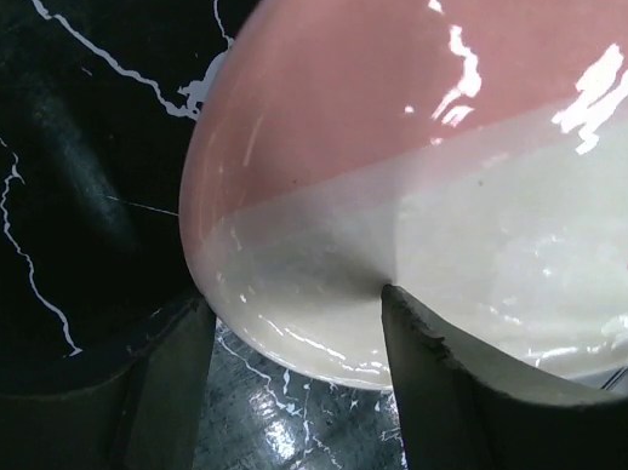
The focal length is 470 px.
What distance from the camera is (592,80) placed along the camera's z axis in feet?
0.47

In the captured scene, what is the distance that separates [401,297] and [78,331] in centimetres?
9.2

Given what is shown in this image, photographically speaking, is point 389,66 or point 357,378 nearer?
point 389,66

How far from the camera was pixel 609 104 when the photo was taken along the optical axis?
0.15 m

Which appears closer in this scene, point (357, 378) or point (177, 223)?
point (177, 223)

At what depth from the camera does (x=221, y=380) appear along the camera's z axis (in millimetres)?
166

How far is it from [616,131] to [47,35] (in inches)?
6.57

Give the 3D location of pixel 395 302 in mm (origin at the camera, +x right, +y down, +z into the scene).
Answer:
(23, 19, 133)

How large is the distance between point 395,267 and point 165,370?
0.289 feet

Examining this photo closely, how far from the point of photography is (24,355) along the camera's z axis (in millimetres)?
127

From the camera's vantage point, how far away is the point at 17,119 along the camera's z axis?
0.11m

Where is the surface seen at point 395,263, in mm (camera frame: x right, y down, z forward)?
(27, 9, 157)

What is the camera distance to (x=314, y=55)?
118 mm

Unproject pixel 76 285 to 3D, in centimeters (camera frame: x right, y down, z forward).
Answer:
(-6.5, 1.4, 12.9)

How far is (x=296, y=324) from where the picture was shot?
15.6cm

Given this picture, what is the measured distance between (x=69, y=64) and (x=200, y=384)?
0.09m

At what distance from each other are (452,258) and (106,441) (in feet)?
0.41

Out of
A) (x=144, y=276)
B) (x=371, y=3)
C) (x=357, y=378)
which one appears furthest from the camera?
(x=357, y=378)

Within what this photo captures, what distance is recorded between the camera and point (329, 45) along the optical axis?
0.12 m

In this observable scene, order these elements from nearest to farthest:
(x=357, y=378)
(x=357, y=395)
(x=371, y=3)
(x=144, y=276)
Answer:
(x=371, y=3), (x=144, y=276), (x=357, y=378), (x=357, y=395)

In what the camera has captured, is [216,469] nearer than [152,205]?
No

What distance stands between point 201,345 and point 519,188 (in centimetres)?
11.1

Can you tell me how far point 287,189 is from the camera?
132 mm
